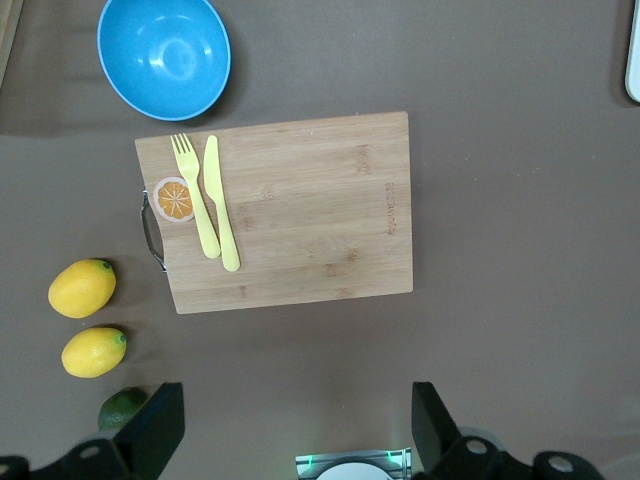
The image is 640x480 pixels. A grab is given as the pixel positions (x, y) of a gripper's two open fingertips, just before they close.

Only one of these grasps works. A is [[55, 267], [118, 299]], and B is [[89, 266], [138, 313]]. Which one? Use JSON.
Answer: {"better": "A", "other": "finger_hits_object"}

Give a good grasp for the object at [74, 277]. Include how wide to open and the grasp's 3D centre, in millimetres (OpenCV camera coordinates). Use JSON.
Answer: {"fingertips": [[63, 260], [111, 309]], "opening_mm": 86, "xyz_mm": [-307, 54, 502]}

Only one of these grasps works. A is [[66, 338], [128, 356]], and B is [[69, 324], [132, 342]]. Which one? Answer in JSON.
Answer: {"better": "A", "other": "slips"}

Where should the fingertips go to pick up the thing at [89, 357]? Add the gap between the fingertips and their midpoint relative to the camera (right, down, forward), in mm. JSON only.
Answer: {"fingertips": [[66, 336], [127, 362]], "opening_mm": 86, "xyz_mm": [-312, 146, 531]}

